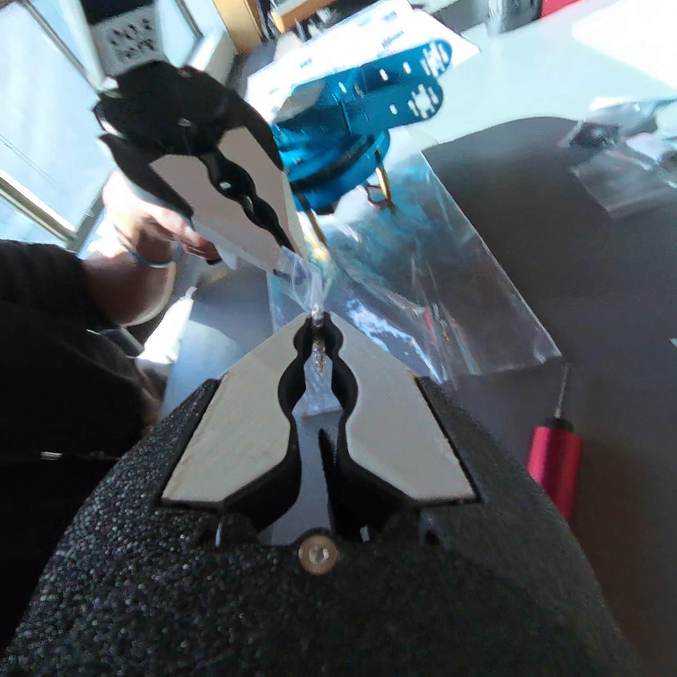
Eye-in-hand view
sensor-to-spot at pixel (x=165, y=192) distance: 17 cm
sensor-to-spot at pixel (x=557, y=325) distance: 19 cm
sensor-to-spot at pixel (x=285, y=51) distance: 335 cm
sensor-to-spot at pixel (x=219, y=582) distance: 5 cm
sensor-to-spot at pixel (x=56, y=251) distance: 35 cm
